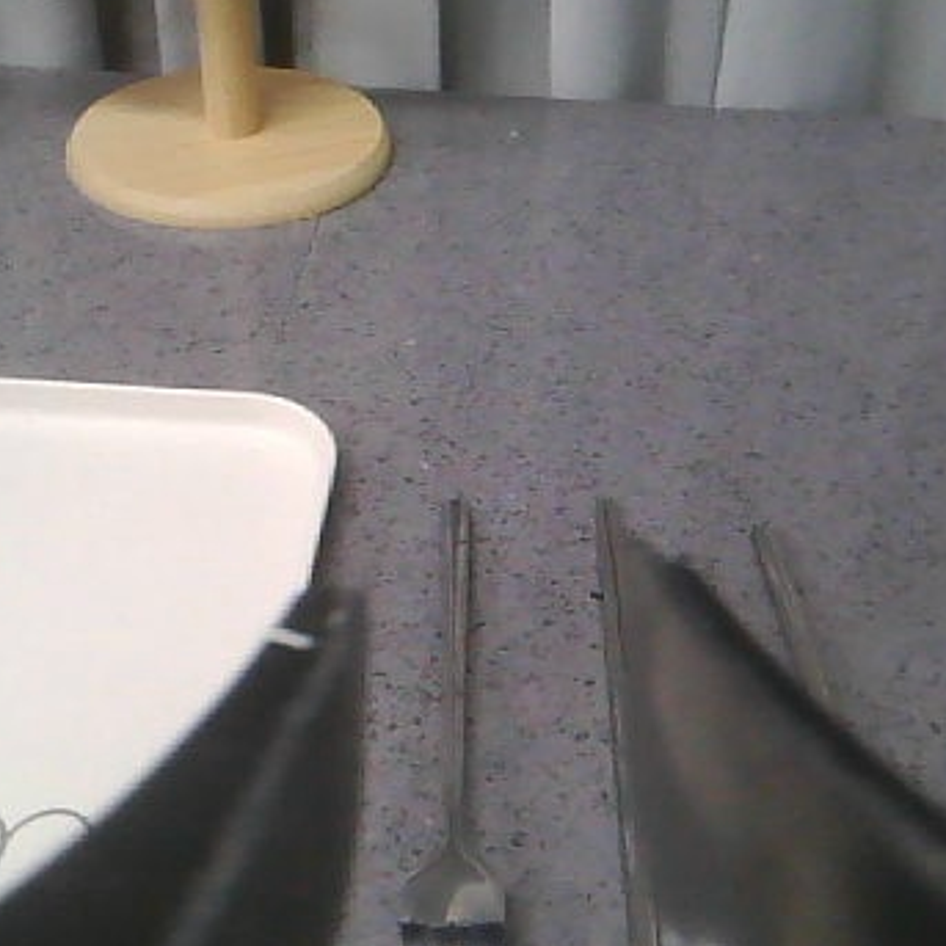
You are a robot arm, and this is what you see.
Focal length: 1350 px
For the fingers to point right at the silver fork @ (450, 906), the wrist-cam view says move down.
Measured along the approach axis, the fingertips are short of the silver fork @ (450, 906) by 15.5 cm.
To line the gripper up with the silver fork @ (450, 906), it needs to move 1.0 cm left.
